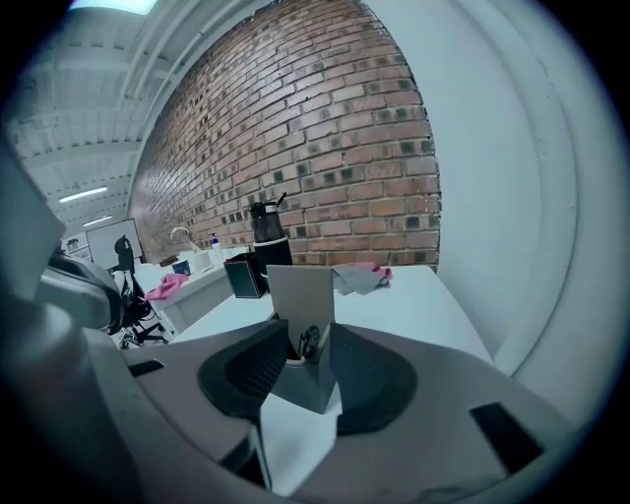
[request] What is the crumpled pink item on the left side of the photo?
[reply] It looks like a piece of pink cloth.
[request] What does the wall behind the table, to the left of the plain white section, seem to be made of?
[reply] It seems to be made of reddish-brown bricks.
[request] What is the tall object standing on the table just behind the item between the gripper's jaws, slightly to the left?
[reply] It is a dark drink bottle with a lid.
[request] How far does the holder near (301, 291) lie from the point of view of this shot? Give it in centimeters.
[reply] Roughly 15.9 cm.
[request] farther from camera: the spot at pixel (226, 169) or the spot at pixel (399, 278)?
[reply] The spot at pixel (226, 169).
